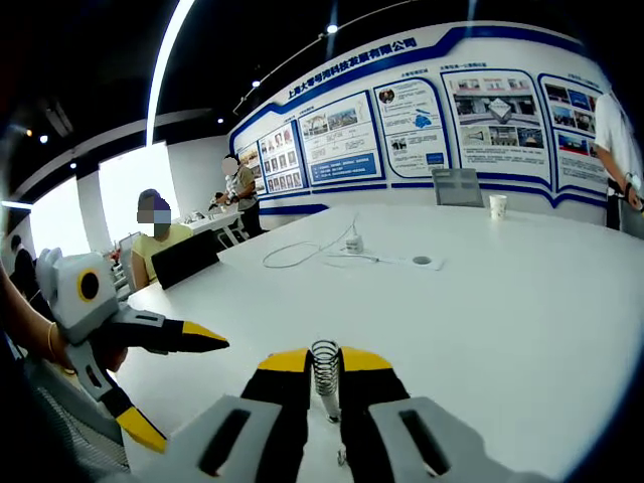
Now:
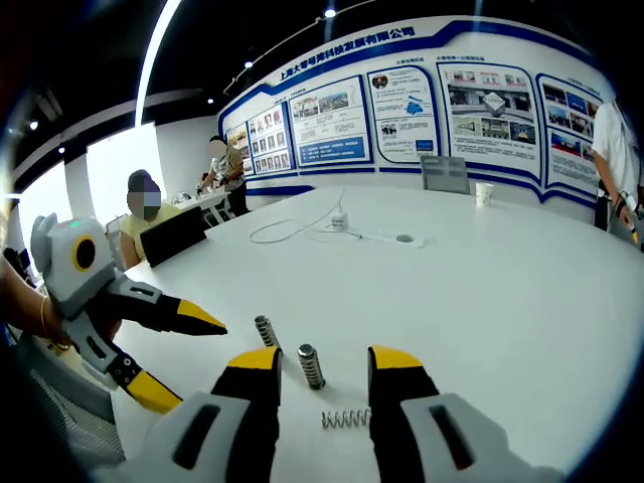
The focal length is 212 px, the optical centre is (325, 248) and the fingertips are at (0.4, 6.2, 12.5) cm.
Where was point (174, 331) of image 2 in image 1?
[181, 351]
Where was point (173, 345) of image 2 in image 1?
[183, 369]
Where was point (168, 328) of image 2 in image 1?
[175, 349]
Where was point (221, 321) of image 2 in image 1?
[224, 336]
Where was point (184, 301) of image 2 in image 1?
[189, 323]
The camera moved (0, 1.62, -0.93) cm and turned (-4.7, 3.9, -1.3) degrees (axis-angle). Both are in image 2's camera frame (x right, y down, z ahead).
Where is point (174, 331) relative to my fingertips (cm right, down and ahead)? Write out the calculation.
In image 1: (181, 351)
Lens distortion: too large to triangulate
Depth ≈ 13.8 cm
Right of the camera ≈ -13.0 cm
Down from the camera ≈ 7.2 cm
From the fingertips = (right, down, depth) - fingertips = (-13.0, 7.2, 13.8) - (0.4, 6.2, 12.5) = (-13.4, 1.0, 1.3) cm
Would closing now pinch that exact spot? no
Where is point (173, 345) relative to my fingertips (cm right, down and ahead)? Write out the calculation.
In image 1: (183, 369)
Lens distortion: too large to triangulate
Depth ≈ 21.8 cm
Right of the camera ≈ -21.5 cm
Down from the camera ≈ 13.7 cm
From the fingertips = (right, down, depth) - fingertips = (-21.5, 13.7, 21.8) - (0.4, 6.2, 12.5) = (-21.9, 7.5, 9.3) cm
Would closing now pinch that exact spot? no
